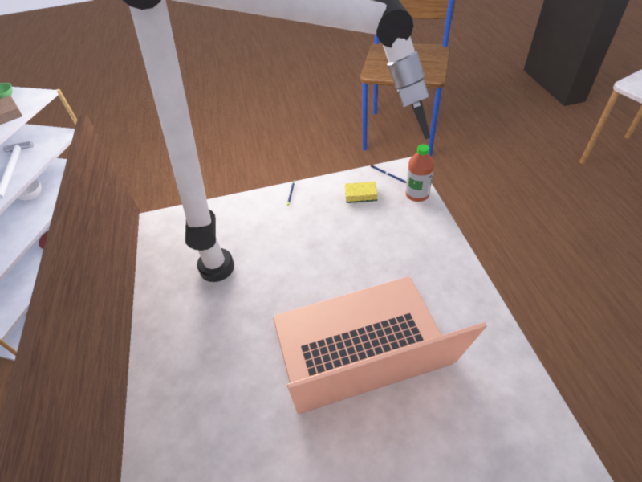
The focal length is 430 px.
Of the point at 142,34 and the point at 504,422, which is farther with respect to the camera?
the point at 504,422

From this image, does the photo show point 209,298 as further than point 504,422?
Yes

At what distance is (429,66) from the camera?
89.45 inches

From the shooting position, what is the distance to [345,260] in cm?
113.3

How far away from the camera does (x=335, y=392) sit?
81.5 cm

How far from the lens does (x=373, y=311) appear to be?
1.01 meters

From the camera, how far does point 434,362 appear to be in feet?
2.82

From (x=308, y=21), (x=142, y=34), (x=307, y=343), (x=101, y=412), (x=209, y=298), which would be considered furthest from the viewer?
(x=209, y=298)

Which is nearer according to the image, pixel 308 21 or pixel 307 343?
pixel 308 21

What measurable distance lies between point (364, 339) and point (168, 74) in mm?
657

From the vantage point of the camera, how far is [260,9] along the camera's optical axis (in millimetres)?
707

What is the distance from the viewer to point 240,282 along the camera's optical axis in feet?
3.65

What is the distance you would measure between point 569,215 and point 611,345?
0.70 m

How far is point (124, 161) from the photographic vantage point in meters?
2.69

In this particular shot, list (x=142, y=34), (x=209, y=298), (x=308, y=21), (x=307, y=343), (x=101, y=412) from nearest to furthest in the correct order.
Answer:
(x=142, y=34) → (x=308, y=21) → (x=101, y=412) → (x=307, y=343) → (x=209, y=298)

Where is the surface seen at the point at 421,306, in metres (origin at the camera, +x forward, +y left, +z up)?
(1.013, -0.236, -0.153)

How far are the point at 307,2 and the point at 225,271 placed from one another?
64.7cm

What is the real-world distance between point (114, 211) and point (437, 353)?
0.85m

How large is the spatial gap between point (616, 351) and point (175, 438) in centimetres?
163.9

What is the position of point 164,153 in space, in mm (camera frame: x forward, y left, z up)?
(2710, 977, 545)

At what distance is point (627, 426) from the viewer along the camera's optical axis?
58.66 inches

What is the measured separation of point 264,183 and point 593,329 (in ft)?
5.66

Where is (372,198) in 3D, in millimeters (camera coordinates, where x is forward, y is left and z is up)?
(1260, -151, 123)
